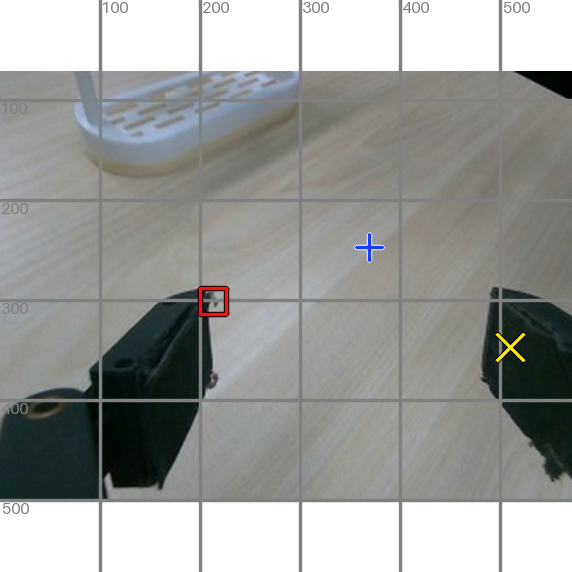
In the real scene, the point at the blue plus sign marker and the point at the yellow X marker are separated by 0.160 m, point to point.
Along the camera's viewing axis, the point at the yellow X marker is 0.080 m out.
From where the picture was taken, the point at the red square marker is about 0.200 m away.
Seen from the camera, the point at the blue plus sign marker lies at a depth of 0.236 m.
